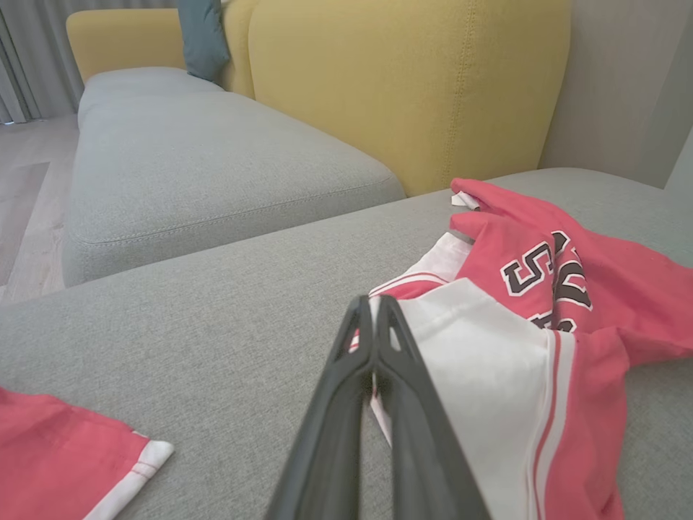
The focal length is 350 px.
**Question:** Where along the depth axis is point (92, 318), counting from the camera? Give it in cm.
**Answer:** About 28.3 cm

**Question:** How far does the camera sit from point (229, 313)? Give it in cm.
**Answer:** About 27.1 cm

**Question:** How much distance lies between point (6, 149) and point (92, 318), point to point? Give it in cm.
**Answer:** About 262.7 cm

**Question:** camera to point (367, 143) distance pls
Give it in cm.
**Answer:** About 81.2 cm

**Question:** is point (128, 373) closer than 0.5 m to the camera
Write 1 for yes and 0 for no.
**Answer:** 1

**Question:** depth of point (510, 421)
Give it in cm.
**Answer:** About 13.1 cm

